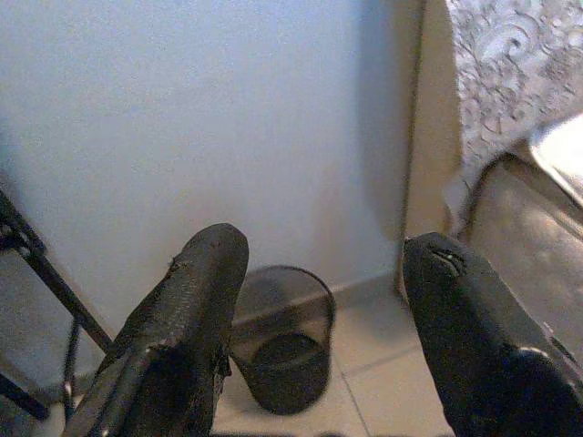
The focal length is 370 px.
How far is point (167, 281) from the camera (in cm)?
7.2
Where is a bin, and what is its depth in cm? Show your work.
Pixel: (284, 337)
Opposite edges: (275, 414), (287, 266)
Span in pixels = √((287 - 275)² + (414 - 266)²) = 148 px
Actual span ≈ 33.0 cm
Distance = focal length · actual span / span in pixels = 370 · 33.0 / 148 = 82.5 cm
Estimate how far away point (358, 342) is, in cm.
91.7
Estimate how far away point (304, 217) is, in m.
0.819
